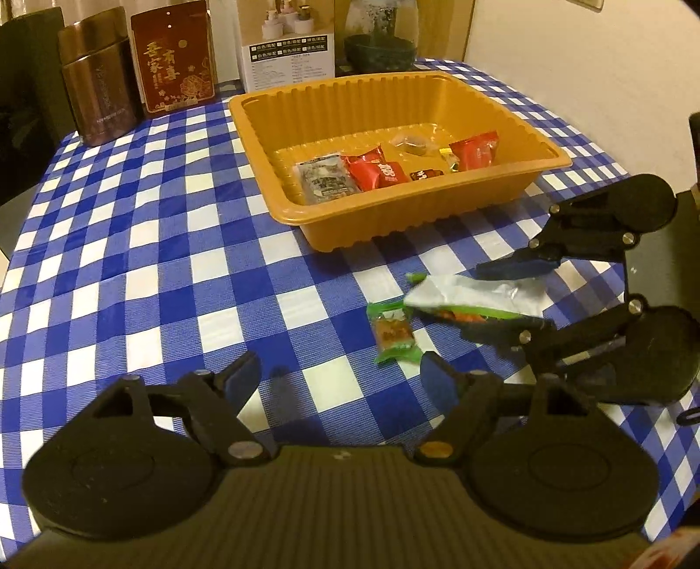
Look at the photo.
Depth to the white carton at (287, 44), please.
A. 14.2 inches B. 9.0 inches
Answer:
A
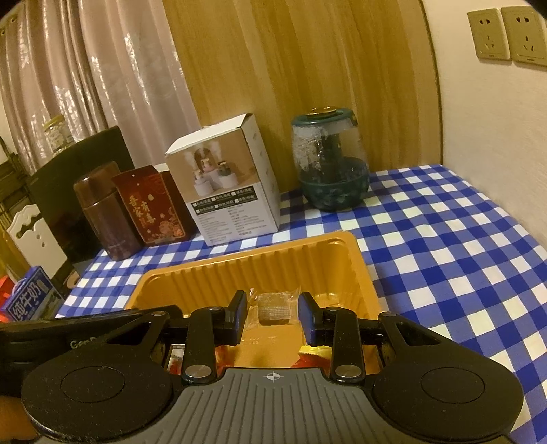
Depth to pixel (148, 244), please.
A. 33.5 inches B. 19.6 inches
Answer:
B
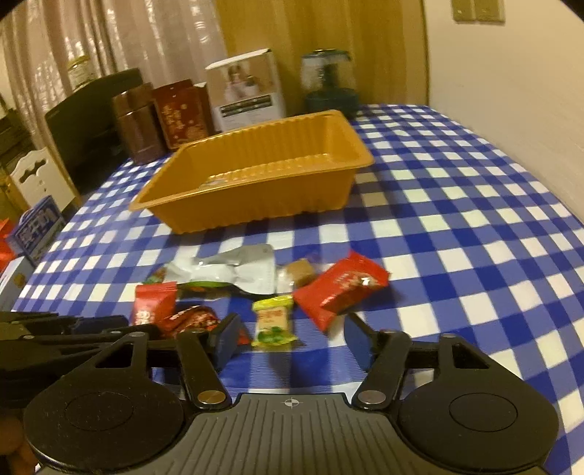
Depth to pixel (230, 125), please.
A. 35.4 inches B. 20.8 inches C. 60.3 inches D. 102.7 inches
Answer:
B
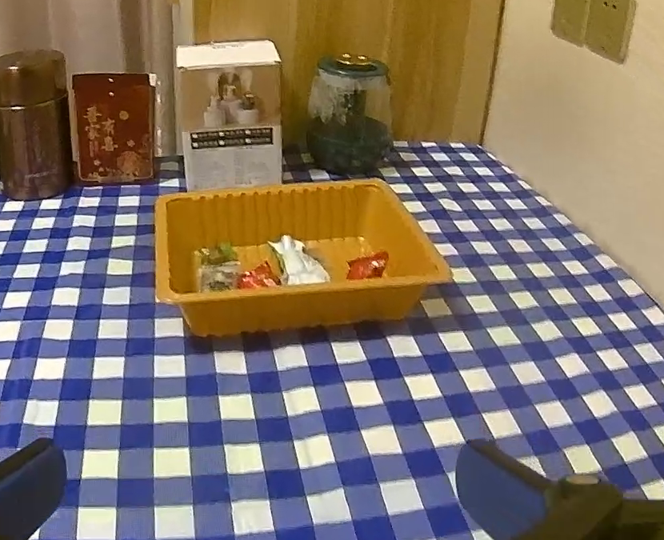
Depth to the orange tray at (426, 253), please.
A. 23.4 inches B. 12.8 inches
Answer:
A
